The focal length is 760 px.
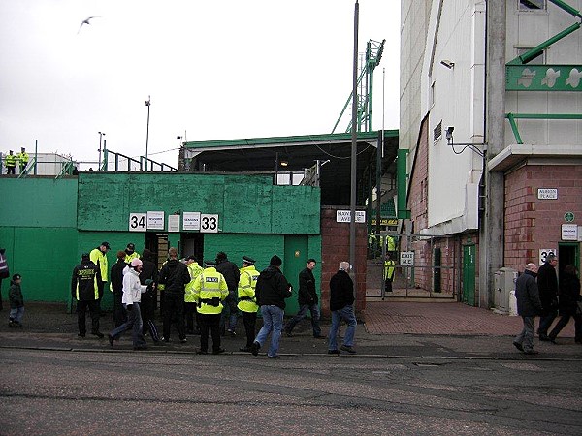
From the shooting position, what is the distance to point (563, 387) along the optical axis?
10664mm

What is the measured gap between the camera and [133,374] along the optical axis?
35.4 feet

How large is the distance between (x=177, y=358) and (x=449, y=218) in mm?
18346

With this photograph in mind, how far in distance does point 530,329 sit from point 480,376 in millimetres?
3318

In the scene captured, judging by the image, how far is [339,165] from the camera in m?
48.0

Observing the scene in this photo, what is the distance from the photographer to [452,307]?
25.4 m

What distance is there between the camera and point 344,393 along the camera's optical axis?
955 cm

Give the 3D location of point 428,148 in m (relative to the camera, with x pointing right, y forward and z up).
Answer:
(6.60, 36.41, 3.33)

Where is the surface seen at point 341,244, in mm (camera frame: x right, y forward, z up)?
(1331, 19797, -697)

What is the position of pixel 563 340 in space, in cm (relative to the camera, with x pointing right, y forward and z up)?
(602, 1677, -272)

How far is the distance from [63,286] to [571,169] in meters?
14.9

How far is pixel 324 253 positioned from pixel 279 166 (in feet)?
94.6

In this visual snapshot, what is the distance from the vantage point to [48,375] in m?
10.4

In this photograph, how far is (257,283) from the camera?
14.0 meters

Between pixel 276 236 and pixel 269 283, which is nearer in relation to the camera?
pixel 269 283

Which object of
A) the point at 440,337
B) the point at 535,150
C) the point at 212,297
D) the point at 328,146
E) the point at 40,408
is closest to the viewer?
the point at 40,408

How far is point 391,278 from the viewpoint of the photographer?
31859 millimetres

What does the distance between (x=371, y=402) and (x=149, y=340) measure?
7941 mm

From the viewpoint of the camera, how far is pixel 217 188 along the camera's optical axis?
1992cm

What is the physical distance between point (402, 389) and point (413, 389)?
6.1 inches

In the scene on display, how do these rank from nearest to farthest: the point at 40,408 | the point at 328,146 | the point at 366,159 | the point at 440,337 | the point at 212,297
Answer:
the point at 40,408 → the point at 212,297 → the point at 440,337 → the point at 328,146 → the point at 366,159

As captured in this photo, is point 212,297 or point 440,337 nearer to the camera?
point 212,297

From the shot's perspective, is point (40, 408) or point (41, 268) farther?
point (41, 268)
